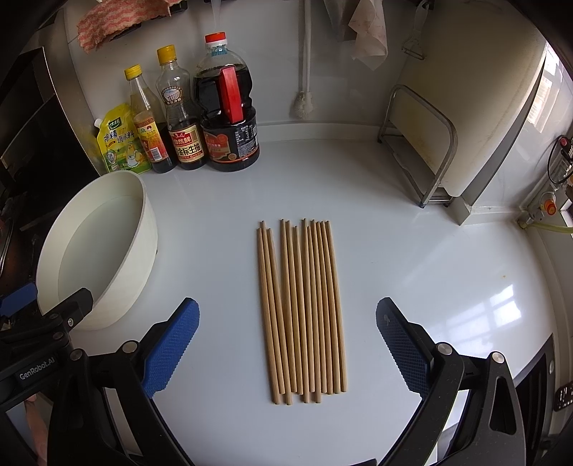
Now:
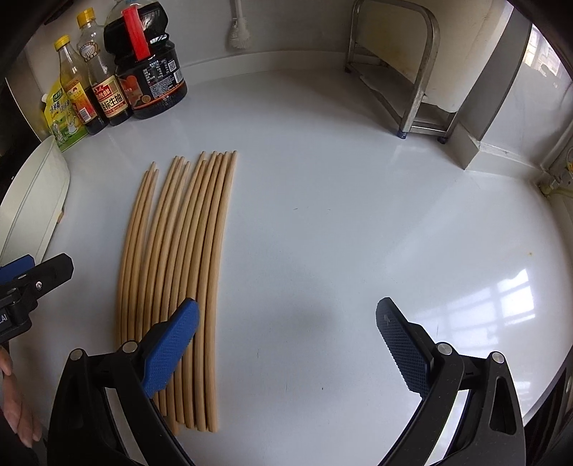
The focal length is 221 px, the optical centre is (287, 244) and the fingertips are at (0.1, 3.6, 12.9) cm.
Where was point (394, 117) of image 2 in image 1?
[417, 192]
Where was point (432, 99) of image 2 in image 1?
[444, 186]
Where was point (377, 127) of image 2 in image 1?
[404, 199]
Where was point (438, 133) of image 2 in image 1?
[444, 202]
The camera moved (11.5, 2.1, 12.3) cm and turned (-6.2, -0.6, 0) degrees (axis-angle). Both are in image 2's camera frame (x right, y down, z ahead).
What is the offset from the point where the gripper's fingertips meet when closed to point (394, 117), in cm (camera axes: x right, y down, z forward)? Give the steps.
In image 1: (417, 192)
Lens distortion: too large to triangulate
Depth by eye: about 21.4 cm
Right of the camera: about 13.0 cm
Down from the camera: about -15.6 cm
From the fingertips = (right, down, depth) - fingertips = (13.0, -15.6, 21.4) - (0.1, 3.6, 12.9) = (12.9, -19.2, 8.5) cm
Between the fingers? no
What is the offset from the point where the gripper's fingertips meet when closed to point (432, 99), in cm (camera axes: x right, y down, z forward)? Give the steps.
In image 1: (444, 186)
Lens distortion: too large to triangulate
Depth by eye: about 14.9 cm
Right of the camera: about 14.4 cm
Down from the camera: about -14.5 cm
From the fingertips = (right, down, depth) - fingertips = (14.4, -14.5, 14.9) - (0.1, 3.6, 12.9) = (14.3, -18.1, 2.0) cm
Between the fingers? no
